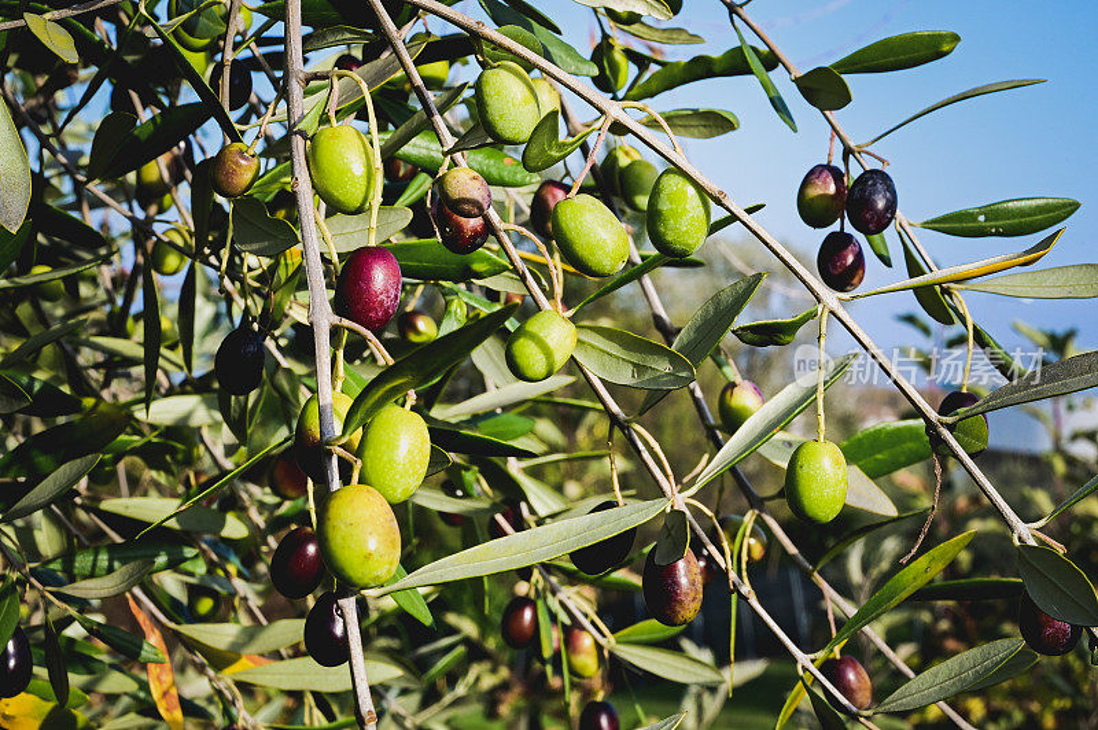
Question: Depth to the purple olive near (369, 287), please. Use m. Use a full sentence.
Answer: The purple olive near (369, 287) appears at a camera distance of 0.300 m.

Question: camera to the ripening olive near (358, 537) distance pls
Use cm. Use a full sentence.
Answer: From the viewpoint of this photo, the ripening olive near (358, 537) is 25.5 cm away.

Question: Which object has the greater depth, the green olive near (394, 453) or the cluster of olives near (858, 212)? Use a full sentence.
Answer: Of the two, the green olive near (394, 453) and the cluster of olives near (858, 212), the farther is the cluster of olives.

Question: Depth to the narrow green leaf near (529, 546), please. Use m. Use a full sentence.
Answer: In camera coordinates, the narrow green leaf near (529, 546) has a depth of 0.286 m.

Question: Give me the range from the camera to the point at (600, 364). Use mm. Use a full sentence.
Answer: Along the camera's viewing axis, the point at (600, 364) is 345 mm out.

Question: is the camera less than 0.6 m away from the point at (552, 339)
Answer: Yes

